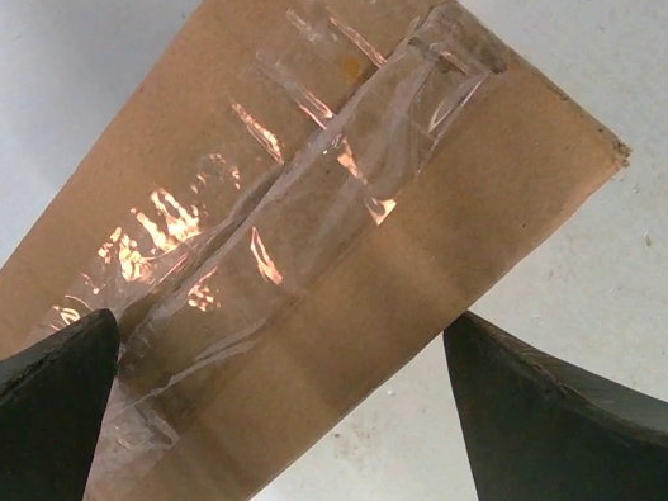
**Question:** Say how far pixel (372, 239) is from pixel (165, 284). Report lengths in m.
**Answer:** It comes to 0.054 m.

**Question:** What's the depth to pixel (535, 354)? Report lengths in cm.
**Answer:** It's 11.5 cm away.

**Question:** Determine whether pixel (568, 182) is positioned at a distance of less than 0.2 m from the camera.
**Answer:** Yep.

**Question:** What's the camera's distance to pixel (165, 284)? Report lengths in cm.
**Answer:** 13.7 cm.

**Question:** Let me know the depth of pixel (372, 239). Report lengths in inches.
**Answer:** Its depth is about 4.9 in.

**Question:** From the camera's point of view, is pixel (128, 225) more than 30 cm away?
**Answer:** Nope.

